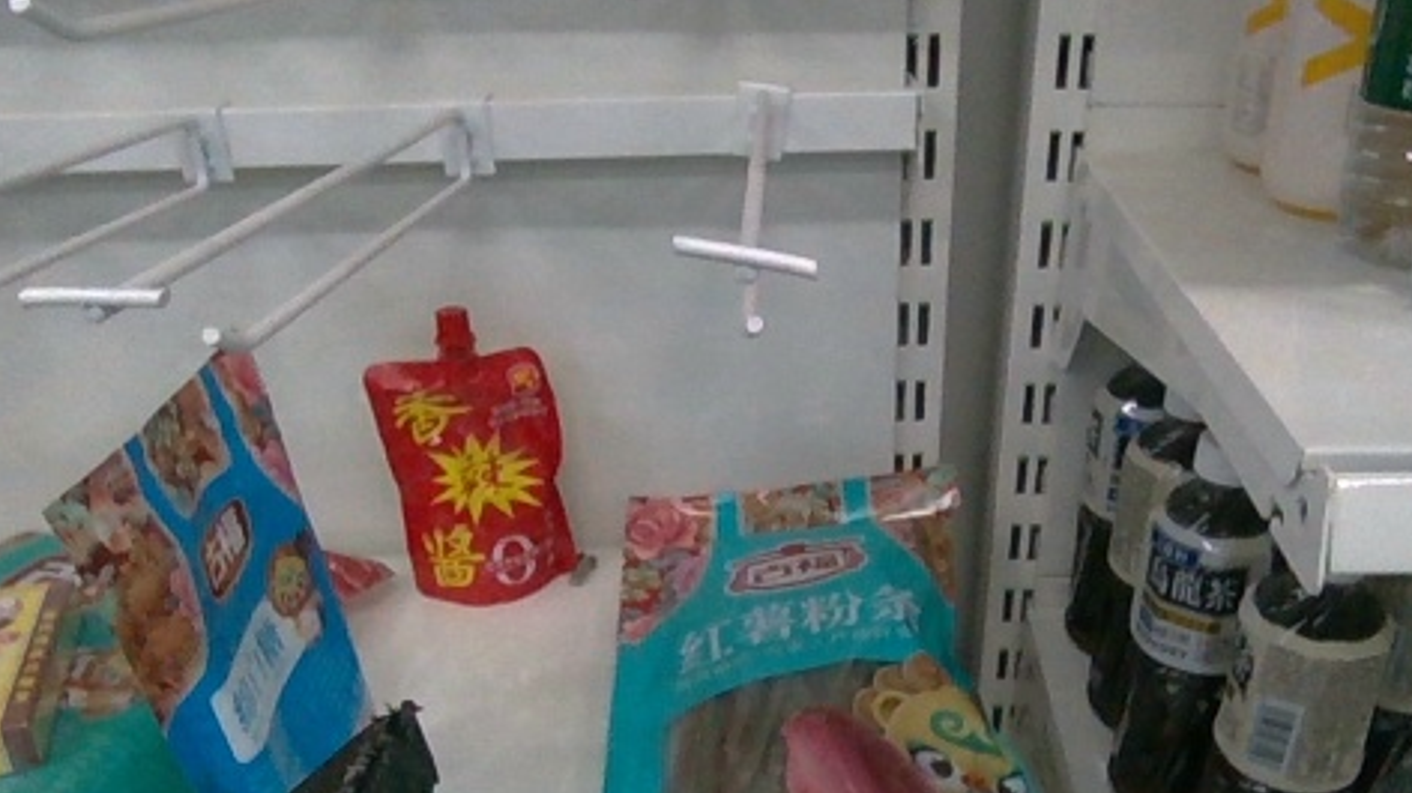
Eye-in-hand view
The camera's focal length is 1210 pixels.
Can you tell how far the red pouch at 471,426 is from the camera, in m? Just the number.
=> 0.656
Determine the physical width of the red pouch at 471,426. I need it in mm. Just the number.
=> 91
